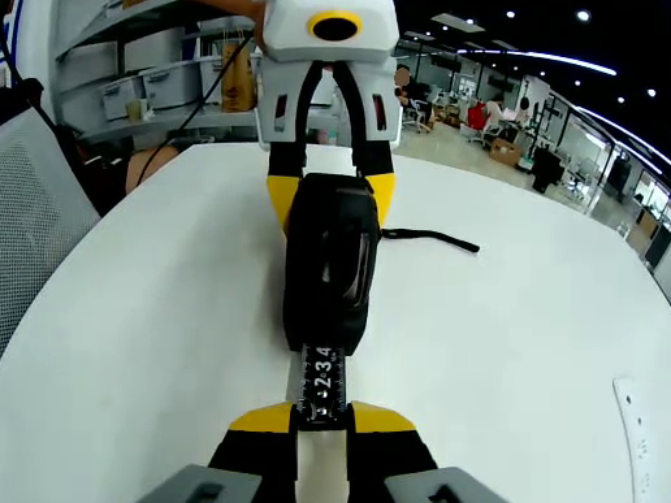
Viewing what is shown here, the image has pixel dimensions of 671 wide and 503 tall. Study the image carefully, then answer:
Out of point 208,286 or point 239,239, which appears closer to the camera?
point 208,286

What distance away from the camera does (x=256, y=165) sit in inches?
14.66

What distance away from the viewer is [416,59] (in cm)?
438.8

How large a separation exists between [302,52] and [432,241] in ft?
0.678

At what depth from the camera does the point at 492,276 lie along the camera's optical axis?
23.5cm

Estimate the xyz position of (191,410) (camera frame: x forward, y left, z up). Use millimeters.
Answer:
(115, 77, -84)

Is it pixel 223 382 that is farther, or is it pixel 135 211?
pixel 135 211

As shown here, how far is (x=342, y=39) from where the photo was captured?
128 millimetres

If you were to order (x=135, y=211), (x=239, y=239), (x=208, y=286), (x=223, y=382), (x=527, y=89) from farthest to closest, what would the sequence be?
(x=527, y=89)
(x=135, y=211)
(x=239, y=239)
(x=208, y=286)
(x=223, y=382)

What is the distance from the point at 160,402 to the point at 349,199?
150 millimetres

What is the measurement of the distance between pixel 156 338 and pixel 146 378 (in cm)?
3.0

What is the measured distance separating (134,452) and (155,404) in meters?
0.033

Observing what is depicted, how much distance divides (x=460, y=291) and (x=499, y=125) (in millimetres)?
5130

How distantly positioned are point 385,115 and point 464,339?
0.163 m

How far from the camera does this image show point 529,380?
148 mm

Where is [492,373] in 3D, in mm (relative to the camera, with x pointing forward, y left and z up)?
(153, -108, -81)

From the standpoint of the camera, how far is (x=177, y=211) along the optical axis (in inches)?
10.39

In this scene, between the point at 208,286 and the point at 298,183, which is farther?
the point at 208,286

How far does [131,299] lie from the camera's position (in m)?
0.165

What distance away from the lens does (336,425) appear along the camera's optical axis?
0.105 meters

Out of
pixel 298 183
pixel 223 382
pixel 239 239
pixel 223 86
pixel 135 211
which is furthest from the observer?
pixel 223 86

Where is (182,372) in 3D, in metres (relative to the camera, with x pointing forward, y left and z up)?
(0.131, 0.089, -0.069)

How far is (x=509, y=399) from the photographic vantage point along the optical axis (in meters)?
0.137
